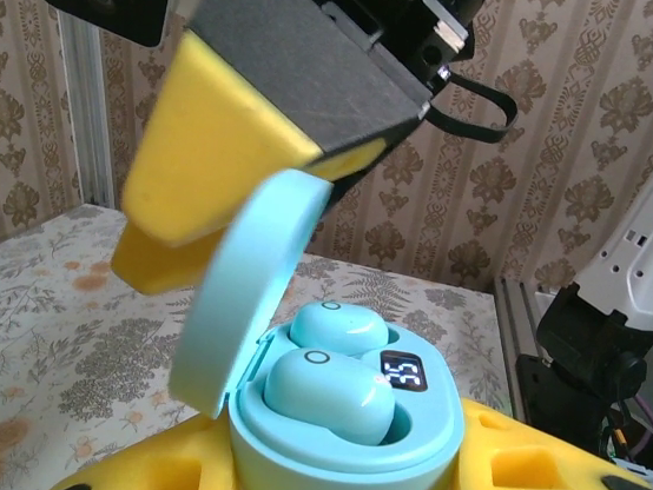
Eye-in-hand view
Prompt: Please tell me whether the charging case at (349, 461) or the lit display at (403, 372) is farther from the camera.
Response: The lit display is deeper.

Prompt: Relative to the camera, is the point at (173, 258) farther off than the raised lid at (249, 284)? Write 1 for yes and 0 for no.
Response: 1

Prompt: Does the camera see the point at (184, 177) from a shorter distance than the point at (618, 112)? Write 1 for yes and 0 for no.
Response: 1

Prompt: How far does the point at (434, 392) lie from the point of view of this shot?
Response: 78 millimeters from the camera.

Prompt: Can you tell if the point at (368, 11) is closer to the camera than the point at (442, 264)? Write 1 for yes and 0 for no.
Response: 1

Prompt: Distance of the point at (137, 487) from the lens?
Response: The point at (137, 487) sits about 63 millimeters away.

